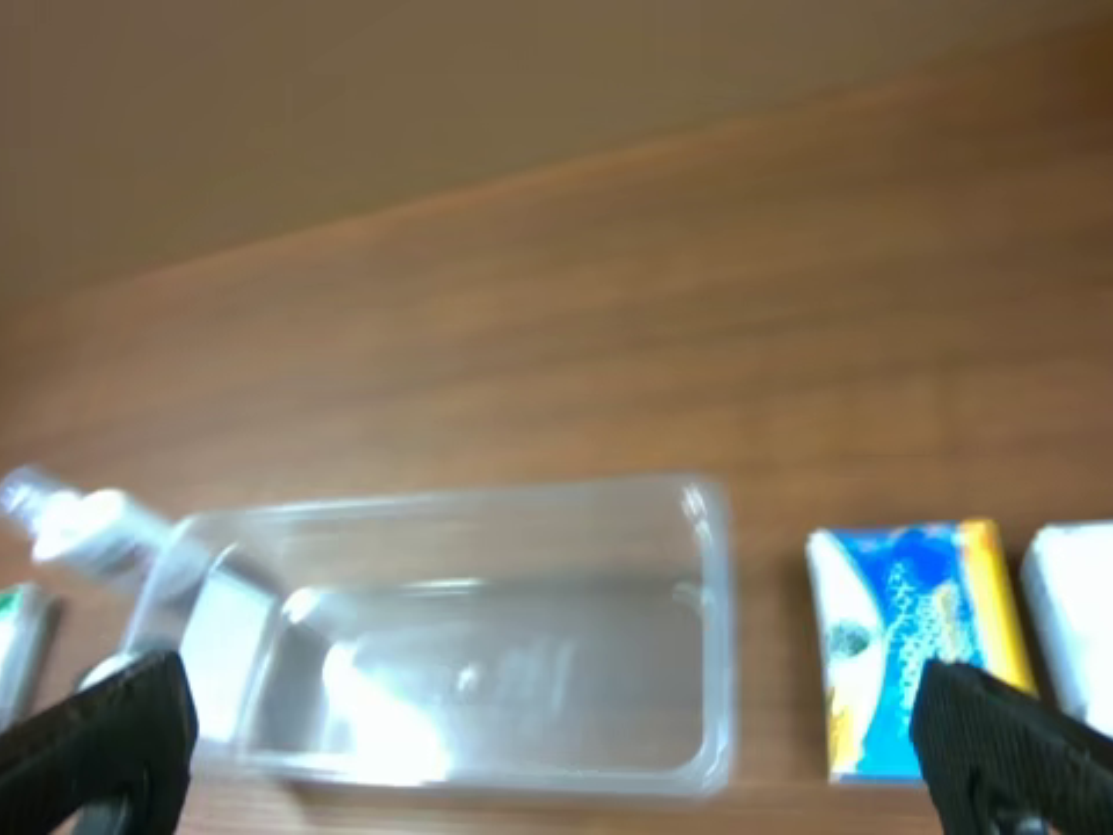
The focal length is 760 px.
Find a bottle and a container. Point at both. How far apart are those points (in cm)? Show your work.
Bottle: at (98, 534), depth ≈ 46.4 cm
Container: at (444, 639), depth ≈ 44.7 cm
Difference across the image ≈ 22.6 cm
Depth difference = 46.4 − 44.7 = 1.7 cm
Straight-line distance = √(difference across the image² + depth difference²) = √(22.6² + 1.7²) = 22.7 cm
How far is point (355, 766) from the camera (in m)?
0.418
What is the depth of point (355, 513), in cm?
41.8
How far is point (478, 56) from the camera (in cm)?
59.6
